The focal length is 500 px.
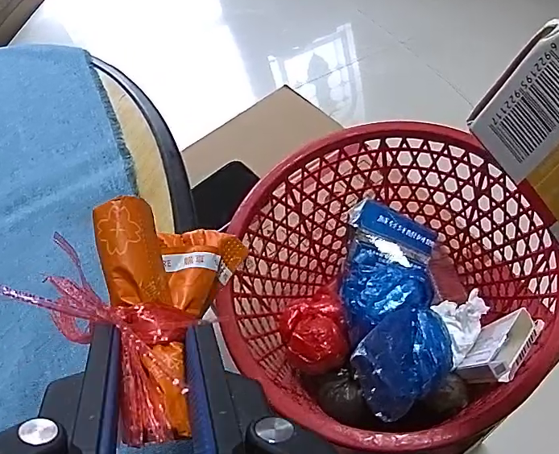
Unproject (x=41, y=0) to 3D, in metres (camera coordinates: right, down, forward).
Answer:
(-1.227, -1.246, 2.250)

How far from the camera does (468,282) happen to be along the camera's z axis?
410 mm

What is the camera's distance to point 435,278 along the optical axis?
1.387ft

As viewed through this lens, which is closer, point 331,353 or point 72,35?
point 331,353

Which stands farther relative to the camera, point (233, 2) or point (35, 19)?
point (35, 19)

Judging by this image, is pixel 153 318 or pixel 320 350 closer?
pixel 153 318

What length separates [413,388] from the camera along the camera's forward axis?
27.7 cm

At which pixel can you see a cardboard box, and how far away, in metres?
[268, 125], 0.584 metres

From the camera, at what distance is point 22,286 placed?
29.8 centimetres

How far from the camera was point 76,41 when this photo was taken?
1812mm

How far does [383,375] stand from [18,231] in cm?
27.3

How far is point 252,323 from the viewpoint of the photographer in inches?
13.19

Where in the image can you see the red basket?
[534, 206]

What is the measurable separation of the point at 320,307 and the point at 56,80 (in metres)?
0.34

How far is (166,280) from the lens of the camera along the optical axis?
0.439 ft

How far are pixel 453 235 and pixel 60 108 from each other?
0.37 metres

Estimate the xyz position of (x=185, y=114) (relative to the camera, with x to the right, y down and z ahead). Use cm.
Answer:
(-25.9, -31.8, 136.0)

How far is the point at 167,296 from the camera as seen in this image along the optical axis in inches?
5.15

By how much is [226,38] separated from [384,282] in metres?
1.40
